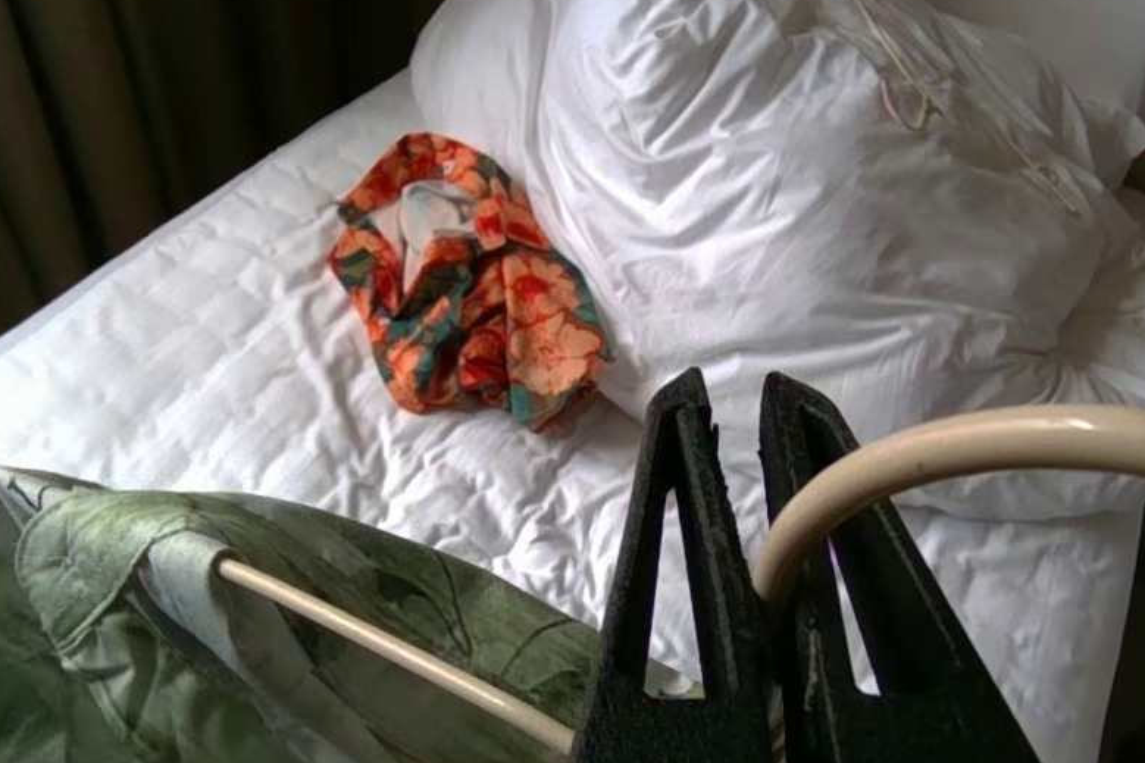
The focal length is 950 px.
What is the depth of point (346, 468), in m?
0.960
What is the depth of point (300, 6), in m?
1.866
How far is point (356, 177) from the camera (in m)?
1.221
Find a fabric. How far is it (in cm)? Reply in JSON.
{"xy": [472, 302], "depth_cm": 98.9}
